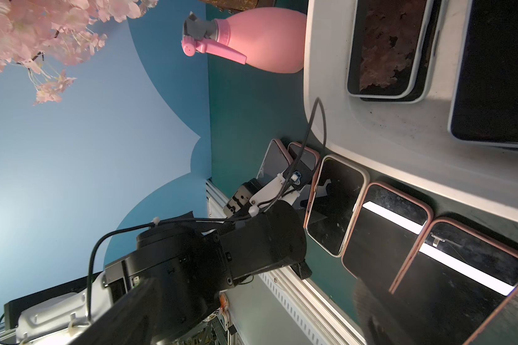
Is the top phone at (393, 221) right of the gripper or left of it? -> That's right.
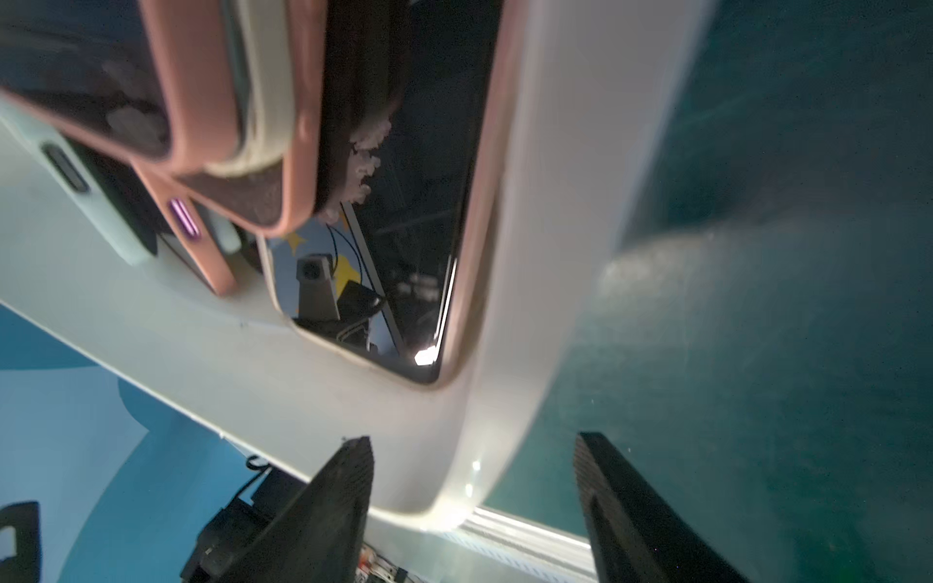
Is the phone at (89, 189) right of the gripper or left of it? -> That's left.
